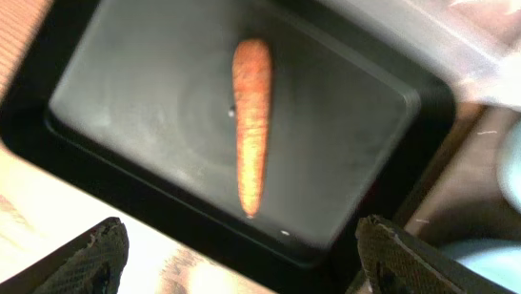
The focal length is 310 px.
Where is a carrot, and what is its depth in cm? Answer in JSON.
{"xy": [251, 66], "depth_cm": 21.0}
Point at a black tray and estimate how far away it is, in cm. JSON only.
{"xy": [114, 116], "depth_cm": 23.5}
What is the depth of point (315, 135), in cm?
24.3
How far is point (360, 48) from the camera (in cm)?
22.4
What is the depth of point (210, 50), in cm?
23.2
